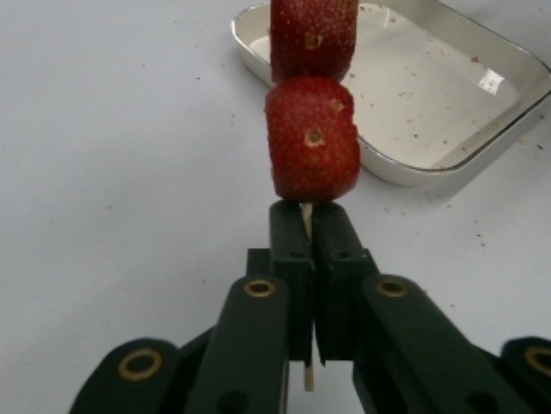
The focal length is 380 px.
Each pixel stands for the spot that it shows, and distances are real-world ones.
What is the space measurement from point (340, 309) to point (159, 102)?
0.509ft

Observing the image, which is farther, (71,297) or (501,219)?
(501,219)

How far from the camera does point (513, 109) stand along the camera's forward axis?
223mm

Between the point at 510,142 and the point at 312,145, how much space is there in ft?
0.578

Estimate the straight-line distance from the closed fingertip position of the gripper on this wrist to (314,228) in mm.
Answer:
25

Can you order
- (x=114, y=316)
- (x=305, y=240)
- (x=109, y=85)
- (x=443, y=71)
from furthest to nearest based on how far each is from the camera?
(x=443, y=71) > (x=109, y=85) > (x=114, y=316) > (x=305, y=240)

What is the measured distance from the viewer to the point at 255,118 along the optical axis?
19.3 centimetres

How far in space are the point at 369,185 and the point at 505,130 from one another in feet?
0.240

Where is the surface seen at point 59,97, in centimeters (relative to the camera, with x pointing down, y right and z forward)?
(-5.5, -10.9, 18.4)

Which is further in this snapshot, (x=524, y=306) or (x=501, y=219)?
(x=501, y=219)

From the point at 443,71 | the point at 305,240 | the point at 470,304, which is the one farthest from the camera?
the point at 443,71

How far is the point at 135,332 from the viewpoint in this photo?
0.125 metres

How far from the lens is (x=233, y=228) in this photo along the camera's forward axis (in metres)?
0.153

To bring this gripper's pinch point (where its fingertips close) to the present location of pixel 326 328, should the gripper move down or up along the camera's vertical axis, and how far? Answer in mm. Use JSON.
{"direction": "down", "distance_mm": 17}

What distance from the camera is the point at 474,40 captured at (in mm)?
247

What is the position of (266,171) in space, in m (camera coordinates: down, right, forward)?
(-0.016, -0.005, 0.173)

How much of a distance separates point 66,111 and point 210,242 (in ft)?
0.336

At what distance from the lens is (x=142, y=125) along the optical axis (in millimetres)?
180

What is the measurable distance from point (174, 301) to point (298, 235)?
69 millimetres

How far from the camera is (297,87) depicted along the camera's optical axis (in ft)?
0.279

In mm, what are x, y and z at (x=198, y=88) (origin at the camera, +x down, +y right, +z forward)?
(-64, -42, 201)

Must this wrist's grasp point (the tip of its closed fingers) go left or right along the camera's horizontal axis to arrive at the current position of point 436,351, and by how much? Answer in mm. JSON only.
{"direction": "right", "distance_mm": 17}

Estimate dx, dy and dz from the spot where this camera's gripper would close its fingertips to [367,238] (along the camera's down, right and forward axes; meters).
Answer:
(0.006, 0.032, 0.045)

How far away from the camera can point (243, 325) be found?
61 mm

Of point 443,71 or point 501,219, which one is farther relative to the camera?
point 443,71

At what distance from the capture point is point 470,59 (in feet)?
0.817

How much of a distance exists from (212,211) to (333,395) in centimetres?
8.2
